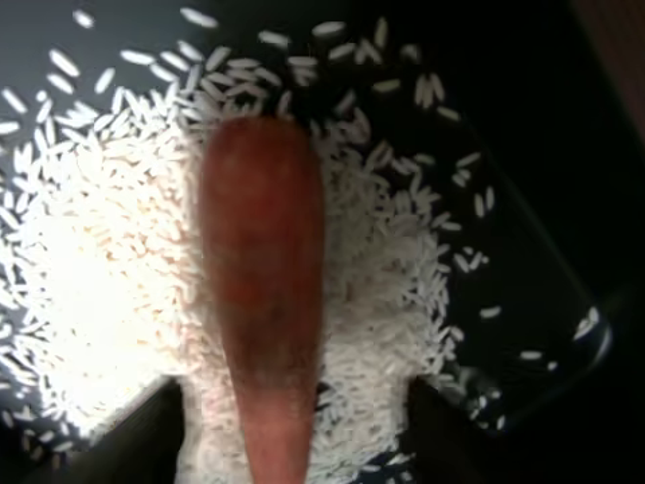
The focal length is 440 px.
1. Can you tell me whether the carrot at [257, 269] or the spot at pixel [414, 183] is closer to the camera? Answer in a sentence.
Between the carrot at [257, 269] and the spot at pixel [414, 183], the one closer to the camera is the carrot at [257, 269].
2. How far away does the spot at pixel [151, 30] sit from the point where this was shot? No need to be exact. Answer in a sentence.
The distance from the camera to the spot at pixel [151, 30] is 91 mm.
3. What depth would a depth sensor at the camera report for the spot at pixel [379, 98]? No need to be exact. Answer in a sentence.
The spot at pixel [379, 98] appears at a camera distance of 106 mm.
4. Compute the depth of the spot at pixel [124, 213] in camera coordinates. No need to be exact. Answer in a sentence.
The camera is separated from the spot at pixel [124, 213] by 105 mm.
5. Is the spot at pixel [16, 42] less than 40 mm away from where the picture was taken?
no
